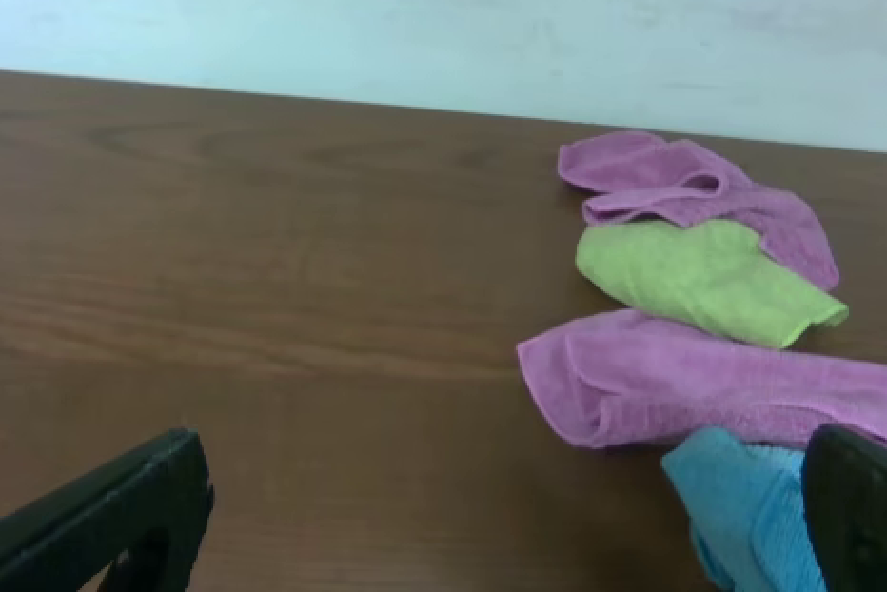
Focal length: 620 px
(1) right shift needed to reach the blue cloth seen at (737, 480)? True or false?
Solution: True.
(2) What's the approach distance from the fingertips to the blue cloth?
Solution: Around 13.8 centimetres.
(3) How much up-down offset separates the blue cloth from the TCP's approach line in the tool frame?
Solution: 14.0 centimetres down.
